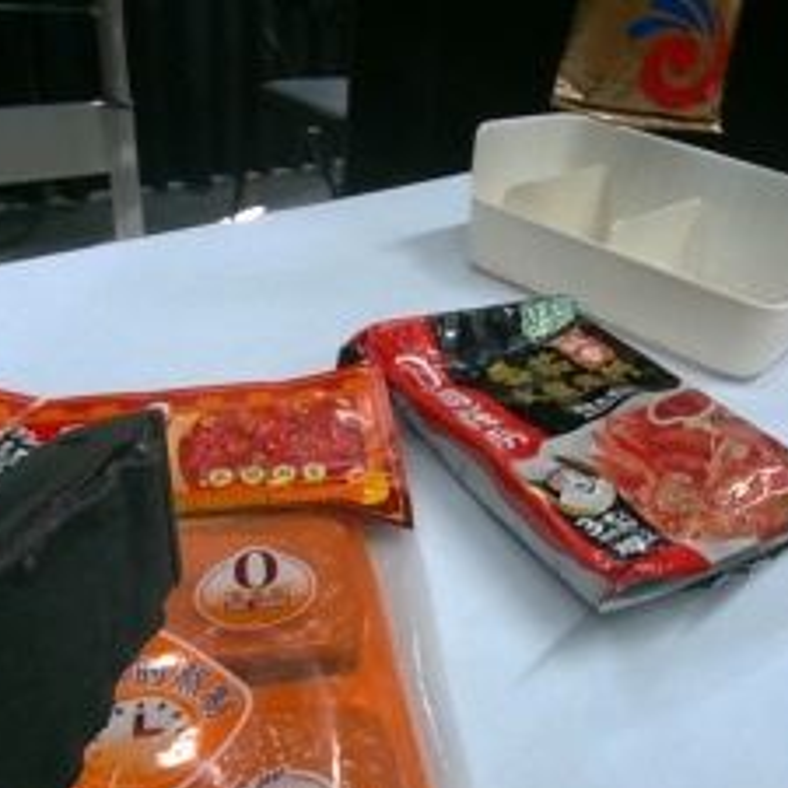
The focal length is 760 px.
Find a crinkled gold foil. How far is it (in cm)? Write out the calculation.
Pixel: (646, 61)
Edge pixels: (569, 43), (728, 71)
Span in the image = sqrt((728 - 569)**2 + (71 - 43)**2) = 161 px
Real span ~ 8.9 cm
Depth = focal length * real span / span in the image = 760 * 8.9 / 161 = 42.0 cm
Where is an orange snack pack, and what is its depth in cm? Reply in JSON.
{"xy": [278, 446], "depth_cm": 30.3}
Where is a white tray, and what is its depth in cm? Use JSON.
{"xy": [695, 246], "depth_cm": 54.3}
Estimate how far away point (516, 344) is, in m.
0.40
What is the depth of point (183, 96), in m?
2.28
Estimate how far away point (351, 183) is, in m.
1.64
